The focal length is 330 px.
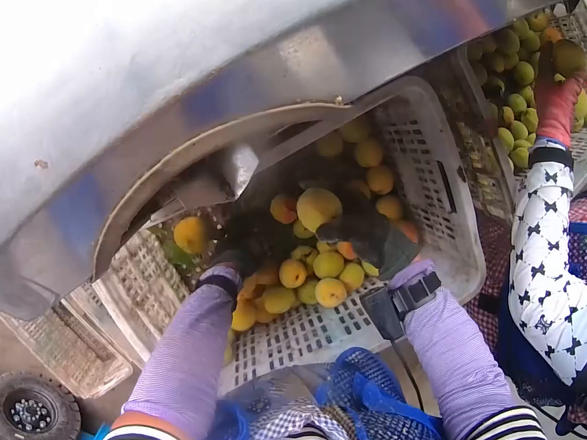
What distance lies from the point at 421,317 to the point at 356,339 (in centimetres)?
15.9

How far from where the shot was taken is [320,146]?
0.62 m

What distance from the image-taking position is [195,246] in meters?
0.58

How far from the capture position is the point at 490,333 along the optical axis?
0.50 metres

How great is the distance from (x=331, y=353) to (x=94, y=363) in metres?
1.19

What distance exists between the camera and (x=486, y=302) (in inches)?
19.80

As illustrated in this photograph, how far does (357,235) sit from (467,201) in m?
0.20

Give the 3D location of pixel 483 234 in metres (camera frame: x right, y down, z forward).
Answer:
(0.401, 0.028, 0.607)

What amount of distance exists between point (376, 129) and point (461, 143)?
167mm

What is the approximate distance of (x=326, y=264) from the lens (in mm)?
616

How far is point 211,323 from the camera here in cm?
37.7

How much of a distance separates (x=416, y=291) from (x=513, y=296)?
0.14 metres

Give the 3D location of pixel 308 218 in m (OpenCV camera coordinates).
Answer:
(0.018, -0.002, 0.395)

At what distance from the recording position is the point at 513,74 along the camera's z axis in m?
0.64

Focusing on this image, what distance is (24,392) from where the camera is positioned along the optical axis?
4.359ft

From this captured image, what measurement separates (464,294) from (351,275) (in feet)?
0.74

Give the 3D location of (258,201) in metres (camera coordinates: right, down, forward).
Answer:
(-0.070, -0.038, 0.668)

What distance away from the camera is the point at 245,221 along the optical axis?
66.1 centimetres
